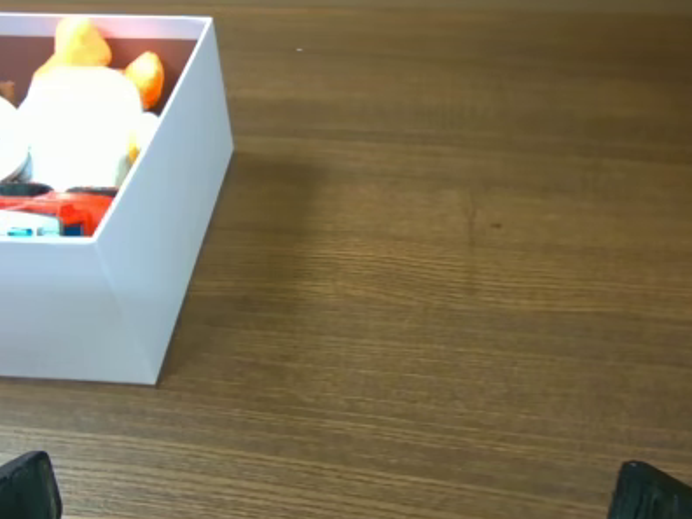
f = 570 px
nearer to lens (the spot at column 502, row 484 / the spot at column 401, row 359) = the spot at column 502, row 484
nearer to lens (the spot at column 259, row 280 / the spot at column 399, row 376) = the spot at column 399, row 376
nearer to lens (the spot at column 269, row 179 / the spot at column 201, row 313) = the spot at column 201, row 313
point-to-point distance the spot at column 502, row 484–the spot at column 114, row 376 = 17.8 cm
the spot at column 114, row 376 depth from viewpoint = 25.9 cm
